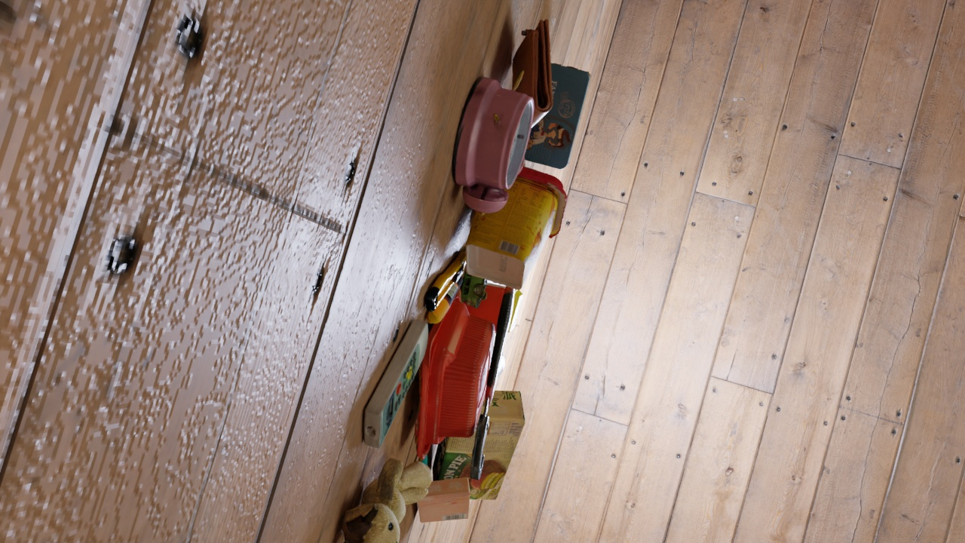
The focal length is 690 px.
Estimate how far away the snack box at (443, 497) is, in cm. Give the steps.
Edge pixels: (417, 503), (469, 503)
Actual size across the line of sight: about 8.6 cm
Size in the image = 469 - 417 = 52 px
Depth = focal length * actual size / size in the image = 690 * 8.6 / 52 = 114.1 cm
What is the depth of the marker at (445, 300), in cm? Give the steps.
Edge pixels: (459, 284), (428, 323)
Actual size across the line of sight: about 6.0 cm
Size in the image = sqrt((459 - 428)^2 + (323 - 284)^2) = 50 px
Depth = focal length * actual size / size in the image = 690 * 6.0 / 50 = 82.8 cm
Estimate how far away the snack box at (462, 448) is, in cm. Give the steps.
Edge pixels: (510, 391), (471, 499)
Actual size across the line of sight: about 18.8 cm
Size in the image = sqrt((510 - 471)^2 + (499 - 391)^2) = 115 px
Depth = focal length * actual size / size in the image = 690 * 18.8 / 115 = 112.8 cm
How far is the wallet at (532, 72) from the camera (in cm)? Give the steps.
Edge pixels: (528, 29), (533, 126)
Actual size across the line of sight: about 11.6 cm
Size in the image = sqrt((533 - 528)^2 + (126 - 29)^2) = 97 px
Depth = focal length * actual size / size in the image = 690 * 11.6 / 97 = 82.5 cm
